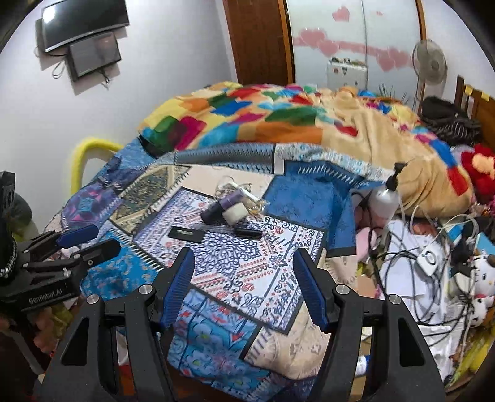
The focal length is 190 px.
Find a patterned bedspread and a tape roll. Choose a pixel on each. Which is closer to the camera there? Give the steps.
Patterned bedspread: pixel (246, 337), depth ≈ 20.1 cm
Tape roll: pixel (238, 211), depth ≈ 30.9 cm
Compare the depths: 20.1 < 30.9
Closer to the camera: patterned bedspread
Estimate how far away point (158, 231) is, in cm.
34.9
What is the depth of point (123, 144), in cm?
122.7
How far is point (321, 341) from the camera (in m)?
0.201
